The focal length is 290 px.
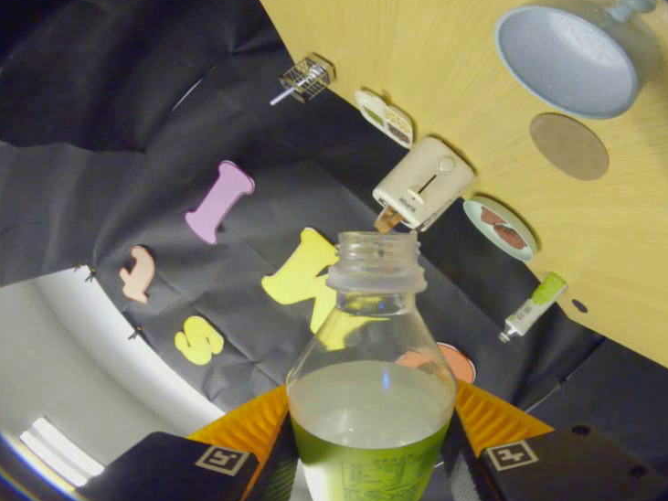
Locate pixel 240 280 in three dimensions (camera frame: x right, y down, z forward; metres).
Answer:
(-0.322, 0.114, 0.973)

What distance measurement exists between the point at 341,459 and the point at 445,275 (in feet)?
2.627

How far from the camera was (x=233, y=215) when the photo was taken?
3.018ft

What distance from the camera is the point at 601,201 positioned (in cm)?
26.5

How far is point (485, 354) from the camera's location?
826 millimetres

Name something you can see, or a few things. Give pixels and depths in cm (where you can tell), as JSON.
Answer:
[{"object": "round brown coaster", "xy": [569, 146], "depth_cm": 24.8}, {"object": "squeeze tube", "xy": [534, 306], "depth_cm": 54.7}, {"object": "cream toaster", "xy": [423, 182], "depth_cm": 47.7}, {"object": "pale blue cup", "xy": [572, 58]}, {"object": "little wire basket", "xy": [306, 79]}, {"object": "bottle", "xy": [372, 396], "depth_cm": 8.4}]

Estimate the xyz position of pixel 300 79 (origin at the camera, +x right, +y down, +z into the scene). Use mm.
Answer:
(-92, -447, 565)

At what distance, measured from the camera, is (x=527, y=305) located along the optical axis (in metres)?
0.561

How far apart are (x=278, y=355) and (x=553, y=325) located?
983 mm

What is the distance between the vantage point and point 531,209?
0.478m

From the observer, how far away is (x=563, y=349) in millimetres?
741

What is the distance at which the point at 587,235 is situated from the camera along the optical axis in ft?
1.175

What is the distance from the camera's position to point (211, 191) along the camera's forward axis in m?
0.915

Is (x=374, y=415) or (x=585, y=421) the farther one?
(x=585, y=421)

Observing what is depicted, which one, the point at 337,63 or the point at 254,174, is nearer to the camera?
the point at 337,63

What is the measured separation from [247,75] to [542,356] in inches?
59.36

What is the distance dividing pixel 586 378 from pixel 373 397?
1057mm

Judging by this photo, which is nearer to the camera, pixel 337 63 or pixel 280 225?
pixel 337 63
